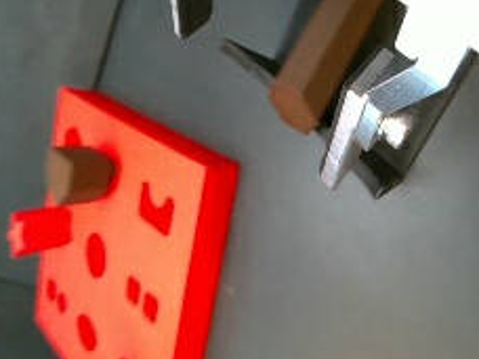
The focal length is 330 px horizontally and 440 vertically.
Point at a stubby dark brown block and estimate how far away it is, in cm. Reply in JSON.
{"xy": [72, 175], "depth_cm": 27.9}
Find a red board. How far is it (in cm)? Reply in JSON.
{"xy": [135, 278], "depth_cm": 32.2}
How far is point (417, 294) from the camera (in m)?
0.22
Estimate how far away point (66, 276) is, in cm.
37.8
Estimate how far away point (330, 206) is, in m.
0.25
